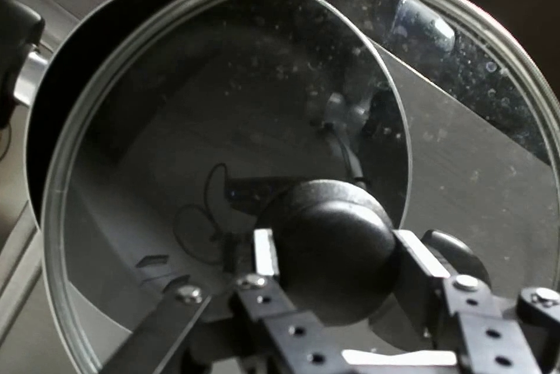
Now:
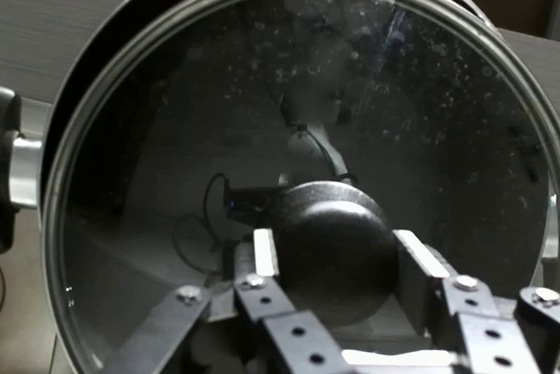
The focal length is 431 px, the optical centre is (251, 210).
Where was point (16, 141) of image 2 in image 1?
[31, 53]
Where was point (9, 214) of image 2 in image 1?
[10, 105]
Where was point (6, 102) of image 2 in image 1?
[33, 23]
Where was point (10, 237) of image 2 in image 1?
[6, 122]
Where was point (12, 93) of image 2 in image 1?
[39, 16]
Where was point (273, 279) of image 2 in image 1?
moved
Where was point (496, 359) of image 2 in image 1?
on the gripper
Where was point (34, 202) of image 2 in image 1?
[30, 103]
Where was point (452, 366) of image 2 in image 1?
on the gripper
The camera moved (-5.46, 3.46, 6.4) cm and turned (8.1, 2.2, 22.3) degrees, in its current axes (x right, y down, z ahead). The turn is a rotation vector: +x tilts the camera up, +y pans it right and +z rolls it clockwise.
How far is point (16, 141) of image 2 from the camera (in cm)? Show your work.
In image 1: (31, 53)
Lens distortion: small
With the camera's turn undone = (31, 53) rotated by (-8.1, -2.2, -22.3) degrees = (-16, 211)
Parallax in y = 211 - 141 = 70 px
Pixels from centre = 211 - 210 = 1 px
Depth = (focal length · move down - pixels from centre · move ahead) / parallax = (431 · 3.46 - 1 · 6.4) / 70 = (1491.26 - 6.4) / 70 = 1484.86 / 70 = 21.2 cm
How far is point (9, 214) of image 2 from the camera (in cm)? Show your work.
In image 1: (10, 105)
Lens distortion: small
With the camera's turn undone = (10, 105) rotated by (-8.1, -2.2, -22.3) degrees = (-20, 268)
Parallax in y = 268 - 214 = 54 px
Pixels from centre = 268 - 210 = 58 px
Depth = (focal length · move down - pixels from centre · move ahead) / parallax = (431 · 3.46 - 58 · 6.4) / 54 = (1491.26 - 371.2) / 54 = 1120.06 / 54 = 20.7 cm
